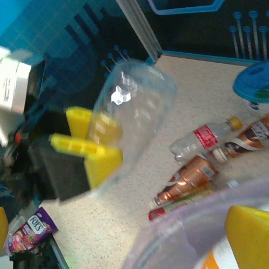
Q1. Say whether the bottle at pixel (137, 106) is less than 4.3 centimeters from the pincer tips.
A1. No

